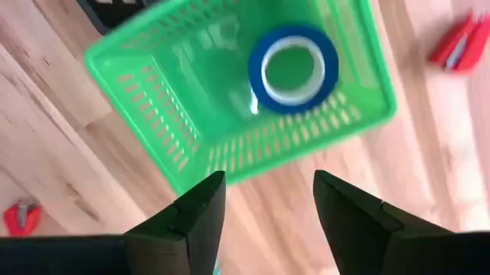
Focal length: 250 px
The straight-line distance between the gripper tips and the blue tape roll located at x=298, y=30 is 99 mm.
